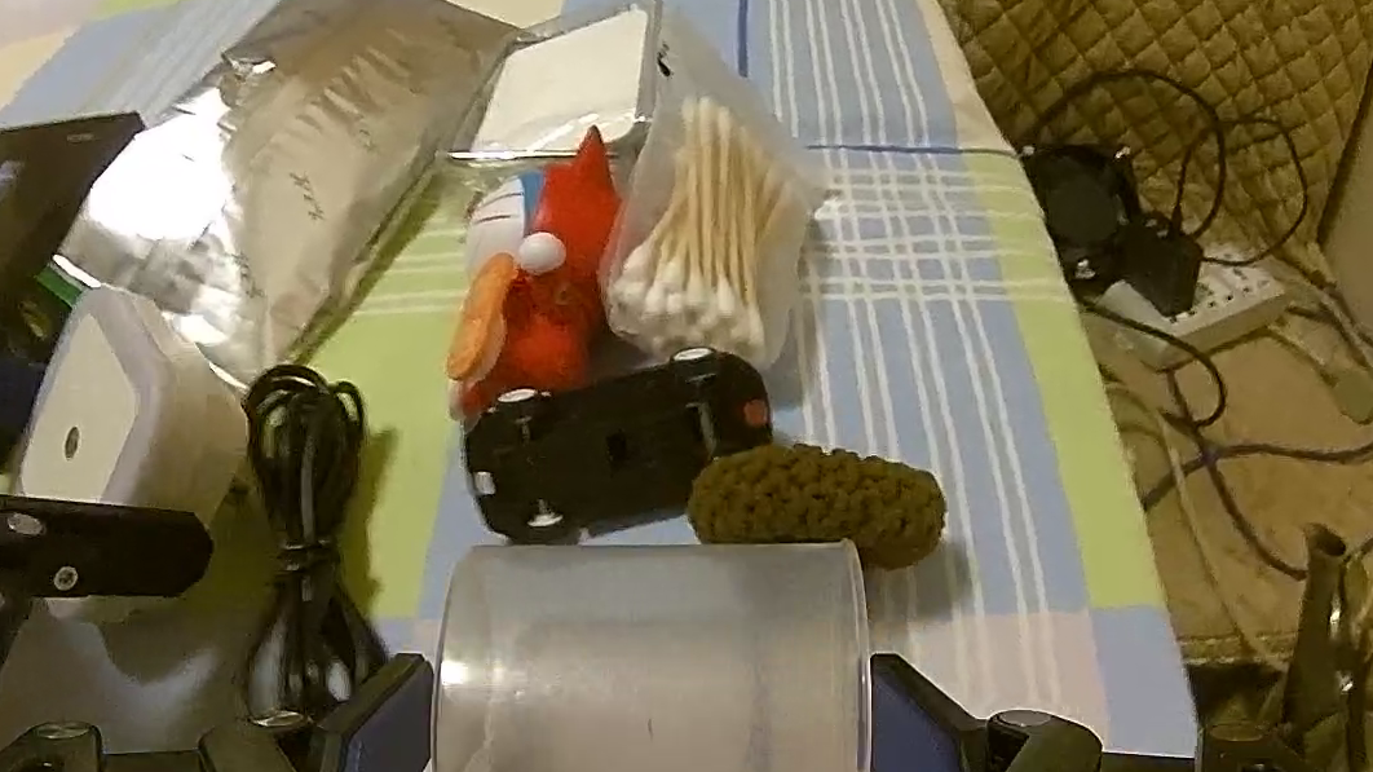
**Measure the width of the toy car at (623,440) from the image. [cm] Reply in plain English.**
A gripper closing on the toy car at (623,440) needs an opening of about 3.4 cm.

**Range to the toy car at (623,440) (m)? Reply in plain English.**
The distance from the camera to the toy car at (623,440) is 0.207 m.

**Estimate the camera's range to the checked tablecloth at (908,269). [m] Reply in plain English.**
The camera is separated from the checked tablecloth at (908,269) by 0.264 m.

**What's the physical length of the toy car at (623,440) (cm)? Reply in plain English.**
The length of the toy car at (623,440) is about 6.7 cm.

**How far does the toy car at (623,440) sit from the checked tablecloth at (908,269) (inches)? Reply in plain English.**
The toy car at (623,440) lies at a distance from the checked tablecloth at (908,269) of about 4.3 in.

